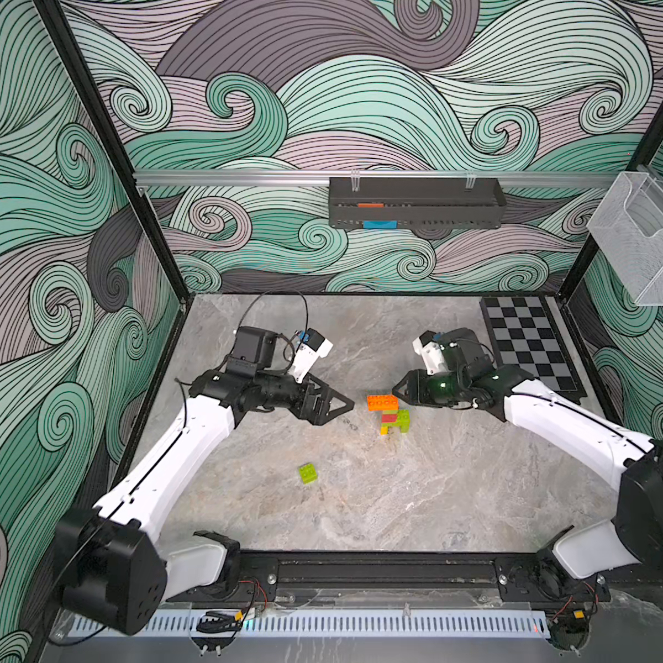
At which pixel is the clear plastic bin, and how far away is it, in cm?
(646, 238), 80.6 cm
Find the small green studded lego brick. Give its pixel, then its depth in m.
(308, 474), 0.871 m
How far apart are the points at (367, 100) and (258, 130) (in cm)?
25.1
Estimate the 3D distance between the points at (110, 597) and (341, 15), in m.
0.934
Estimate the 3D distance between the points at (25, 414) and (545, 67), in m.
1.163
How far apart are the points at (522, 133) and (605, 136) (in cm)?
18.8
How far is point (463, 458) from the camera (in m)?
0.905
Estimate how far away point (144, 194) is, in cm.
100.7
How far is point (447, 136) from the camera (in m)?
0.915
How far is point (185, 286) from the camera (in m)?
1.248
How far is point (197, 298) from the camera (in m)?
1.234
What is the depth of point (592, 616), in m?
0.708
